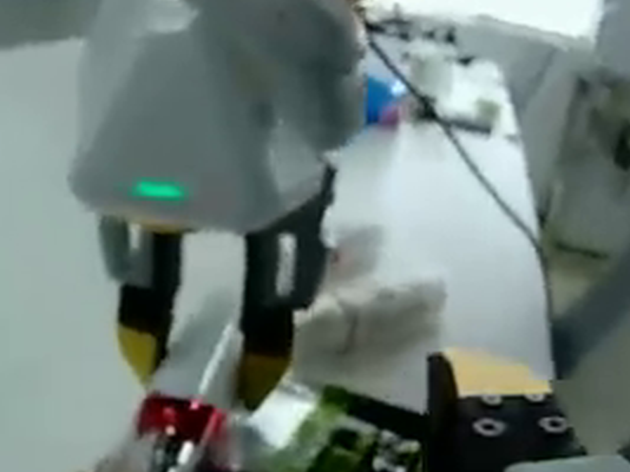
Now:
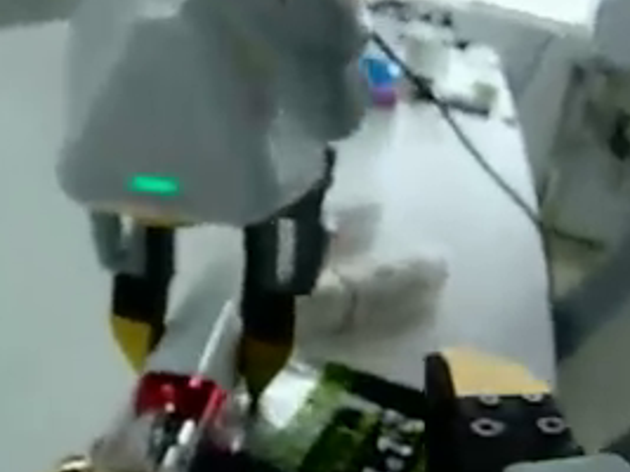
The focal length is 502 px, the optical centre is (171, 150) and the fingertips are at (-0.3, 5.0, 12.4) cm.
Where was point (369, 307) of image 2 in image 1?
[369, 328]
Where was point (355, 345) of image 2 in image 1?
[354, 367]
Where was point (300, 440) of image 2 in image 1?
[298, 460]
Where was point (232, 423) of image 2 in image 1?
[231, 444]
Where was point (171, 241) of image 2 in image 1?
[177, 250]
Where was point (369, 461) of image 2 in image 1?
out of view
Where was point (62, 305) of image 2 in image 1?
[68, 321]
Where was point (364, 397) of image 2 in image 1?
[361, 419]
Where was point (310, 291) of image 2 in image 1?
[309, 306]
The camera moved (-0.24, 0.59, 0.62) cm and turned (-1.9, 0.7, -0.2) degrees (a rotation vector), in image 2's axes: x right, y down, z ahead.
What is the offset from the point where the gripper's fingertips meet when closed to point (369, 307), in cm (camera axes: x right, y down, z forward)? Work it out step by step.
Match in image 1: (369, 328)
Lens distortion: too large to triangulate
Estimated depth ≈ 27.0 cm
Right of the camera ≈ 11.7 cm
Down from the camera ≈ 9.3 cm
From the fingertips = (right, down, depth) - fingertips = (11.7, 9.3, 27.0) - (-0.3, 5.0, 12.4) = (12.0, 4.3, 14.6) cm
Between the fingers? no
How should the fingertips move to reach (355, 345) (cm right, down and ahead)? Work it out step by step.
Match in image 1: (354, 367)
Lens distortion: too large to triangulate
Estimated depth ≈ 25.8 cm
Right of the camera ≈ 10.5 cm
Down from the camera ≈ 11.2 cm
From the fingertips = (right, down, depth) - fingertips = (10.5, 11.2, 25.8) - (-0.3, 5.0, 12.4) = (10.8, 6.2, 13.4) cm
Between the fingers? no
